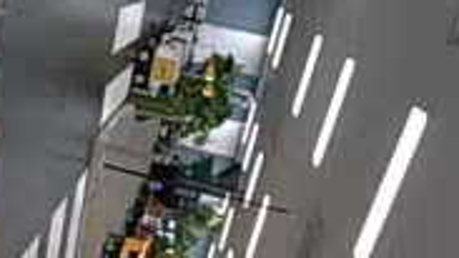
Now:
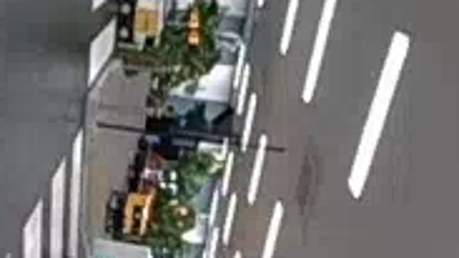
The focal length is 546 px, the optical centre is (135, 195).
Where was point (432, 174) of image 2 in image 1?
[444, 253]
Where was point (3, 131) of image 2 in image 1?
[11, 162]
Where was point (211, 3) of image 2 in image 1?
[228, 60]
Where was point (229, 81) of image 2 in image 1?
[237, 137]
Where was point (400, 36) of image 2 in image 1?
[417, 111]
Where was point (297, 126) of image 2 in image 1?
[303, 189]
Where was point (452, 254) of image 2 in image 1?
out of view
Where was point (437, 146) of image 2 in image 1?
[451, 225]
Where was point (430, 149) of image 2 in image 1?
[443, 227]
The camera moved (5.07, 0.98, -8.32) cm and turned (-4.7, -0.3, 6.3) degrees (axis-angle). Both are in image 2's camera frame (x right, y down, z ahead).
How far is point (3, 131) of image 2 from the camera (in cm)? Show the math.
In image 1: (11, 162)
Lens distortion: small
Corrected for the turn = (11, 162) rotated by (4.7, 0.3, -6.3) degrees = (8, 131)
Shift in x = 8 - 3 = 5 px, too small to triangulate
Depth by eye ≈ 390.2 cm
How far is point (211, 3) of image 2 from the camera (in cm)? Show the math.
In image 1: (228, 60)
Lens distortion: small
Corrected for the turn = (228, 60) rotated by (4.7, 0.3, -6.3) degrees = (215, 1)
Shift in x = 215 - 211 = 4 px, too small to triangulate
Depth by eye ≈ 1050.1 cm
